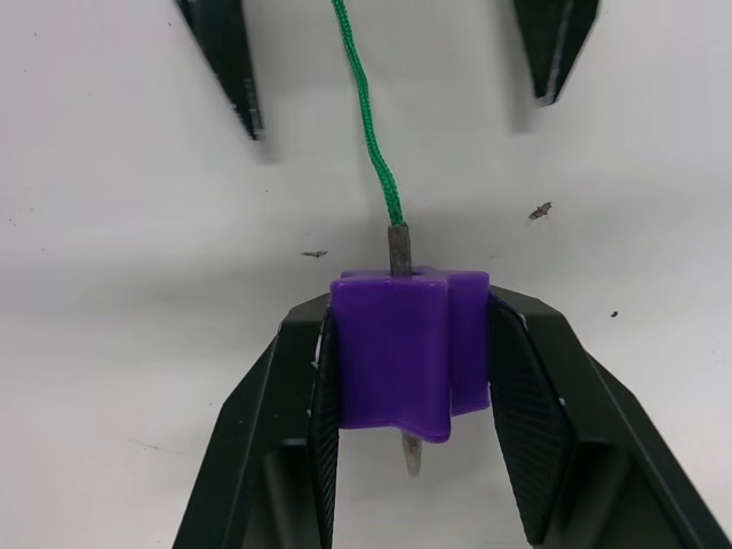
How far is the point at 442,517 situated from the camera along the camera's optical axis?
0.08 meters

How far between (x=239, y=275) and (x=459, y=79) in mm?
74

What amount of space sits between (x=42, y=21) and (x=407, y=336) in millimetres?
110

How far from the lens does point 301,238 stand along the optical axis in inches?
4.22

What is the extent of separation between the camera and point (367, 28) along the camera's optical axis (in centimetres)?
11.0

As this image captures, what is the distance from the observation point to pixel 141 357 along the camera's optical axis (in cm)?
10.2

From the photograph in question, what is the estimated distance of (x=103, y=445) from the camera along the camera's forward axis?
100mm

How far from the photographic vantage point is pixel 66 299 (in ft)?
0.33

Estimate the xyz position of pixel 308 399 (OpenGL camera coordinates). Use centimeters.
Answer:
(-0.8, -1.8, -6.3)

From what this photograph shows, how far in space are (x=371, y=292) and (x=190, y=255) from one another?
4.8 centimetres

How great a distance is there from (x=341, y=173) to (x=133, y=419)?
0.245 ft

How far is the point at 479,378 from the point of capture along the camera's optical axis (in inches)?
3.46

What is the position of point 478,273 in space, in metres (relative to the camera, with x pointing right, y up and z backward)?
(0.022, -0.001, -0.086)

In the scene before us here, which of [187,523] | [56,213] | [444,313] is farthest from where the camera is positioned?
[56,213]

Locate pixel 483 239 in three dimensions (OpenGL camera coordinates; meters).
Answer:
(0.029, 0.008, -0.113)

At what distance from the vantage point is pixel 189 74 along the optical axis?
105mm

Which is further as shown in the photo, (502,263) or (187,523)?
(502,263)

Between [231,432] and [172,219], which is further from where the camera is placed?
[172,219]

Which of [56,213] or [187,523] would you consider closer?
[187,523]

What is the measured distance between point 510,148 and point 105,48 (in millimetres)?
101

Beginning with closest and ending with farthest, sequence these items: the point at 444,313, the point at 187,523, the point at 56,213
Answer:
the point at 187,523 → the point at 444,313 → the point at 56,213

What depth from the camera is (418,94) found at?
112 mm

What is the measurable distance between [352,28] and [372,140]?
2.8 cm
